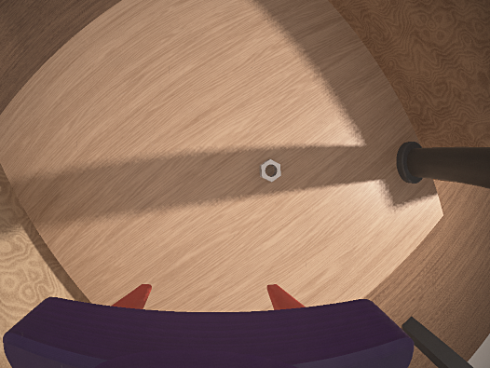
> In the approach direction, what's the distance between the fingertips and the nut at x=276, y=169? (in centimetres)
26.1 cm ahead.
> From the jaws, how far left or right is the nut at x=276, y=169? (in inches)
It comes to 4.1 in right.
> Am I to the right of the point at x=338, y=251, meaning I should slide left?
No.
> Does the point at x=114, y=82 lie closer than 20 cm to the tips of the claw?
No.
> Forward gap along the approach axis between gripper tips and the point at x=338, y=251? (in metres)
0.275 m forward.
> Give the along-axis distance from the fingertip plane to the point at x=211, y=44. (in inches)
The point at x=211, y=44 is 10.7 in ahead.
